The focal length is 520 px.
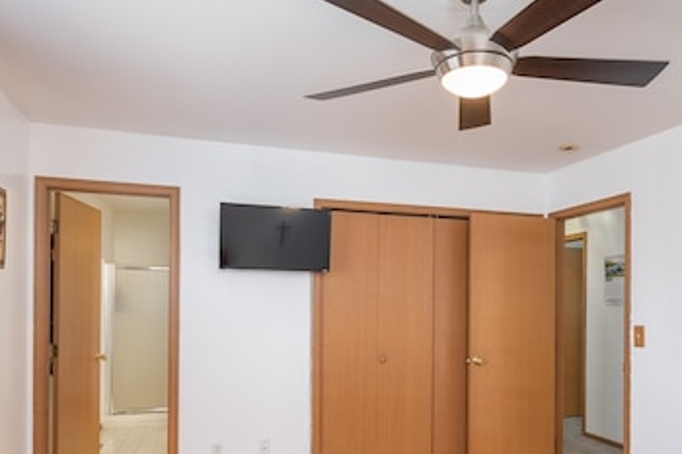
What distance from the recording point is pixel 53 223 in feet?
11.3

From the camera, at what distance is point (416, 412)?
3.82 meters

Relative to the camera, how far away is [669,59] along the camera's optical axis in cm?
227

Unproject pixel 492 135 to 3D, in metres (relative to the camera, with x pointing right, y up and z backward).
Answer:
(0.97, 0.56, -3.33)

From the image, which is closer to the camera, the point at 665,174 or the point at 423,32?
the point at 423,32

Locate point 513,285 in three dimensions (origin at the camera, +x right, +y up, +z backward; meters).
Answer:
(1.36, -0.47, -3.94)

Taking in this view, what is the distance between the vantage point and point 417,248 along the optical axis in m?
4.00

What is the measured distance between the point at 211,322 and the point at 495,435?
2289mm

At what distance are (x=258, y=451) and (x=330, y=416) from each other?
21.9 inches

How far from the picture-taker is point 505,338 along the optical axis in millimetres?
3864

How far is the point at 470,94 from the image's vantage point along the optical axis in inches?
66.7

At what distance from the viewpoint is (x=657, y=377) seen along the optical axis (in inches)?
119

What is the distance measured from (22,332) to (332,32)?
2526 millimetres

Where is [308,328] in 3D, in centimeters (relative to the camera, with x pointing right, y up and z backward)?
(-22, -74, -366)

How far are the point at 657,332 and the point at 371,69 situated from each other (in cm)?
239

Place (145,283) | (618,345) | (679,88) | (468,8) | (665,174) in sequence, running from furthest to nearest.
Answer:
(145,283) > (618,345) > (665,174) > (679,88) > (468,8)

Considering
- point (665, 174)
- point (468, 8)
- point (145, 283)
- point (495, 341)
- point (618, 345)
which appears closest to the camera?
point (468, 8)

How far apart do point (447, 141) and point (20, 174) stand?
8.53ft

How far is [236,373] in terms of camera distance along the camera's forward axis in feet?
11.4

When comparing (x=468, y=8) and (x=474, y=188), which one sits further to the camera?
(x=474, y=188)

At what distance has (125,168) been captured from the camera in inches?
138

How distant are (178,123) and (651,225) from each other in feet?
9.95
